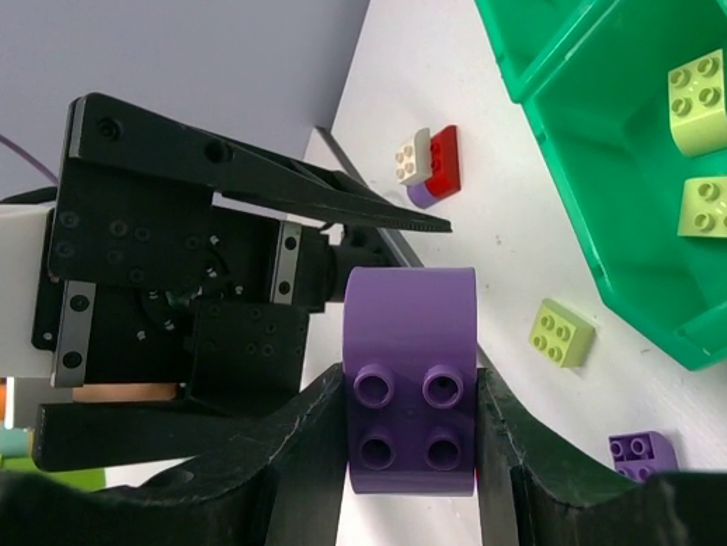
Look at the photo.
Would a ruler show the yellow-green brick located at (x=560, y=336) as wider than 0.021 m?
yes

What is the depth value of the purple lego located at (x=411, y=372), in metres?
roughly 0.135 m

Depth to the yellow-green brick located at (x=560, y=336), please. Report lengths in metres.
roughly 0.386 m

